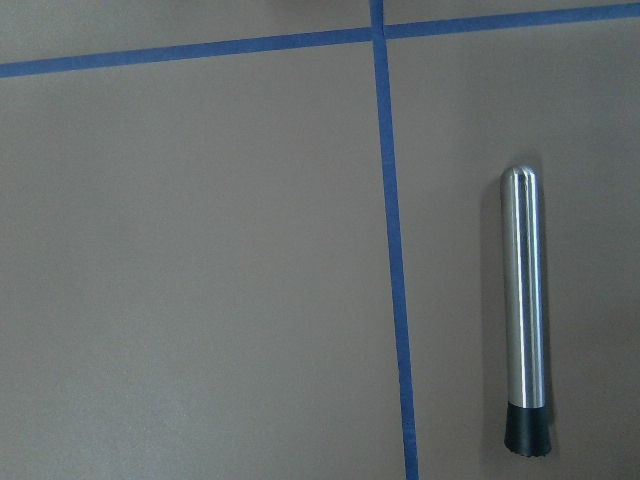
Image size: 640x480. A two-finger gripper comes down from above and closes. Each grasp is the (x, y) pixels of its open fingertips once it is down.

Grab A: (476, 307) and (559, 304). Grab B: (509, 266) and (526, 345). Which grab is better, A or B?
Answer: A

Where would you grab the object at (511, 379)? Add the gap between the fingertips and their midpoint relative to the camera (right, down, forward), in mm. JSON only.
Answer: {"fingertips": [[486, 309], [549, 307]], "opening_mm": 46, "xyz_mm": [147, 49, 347]}

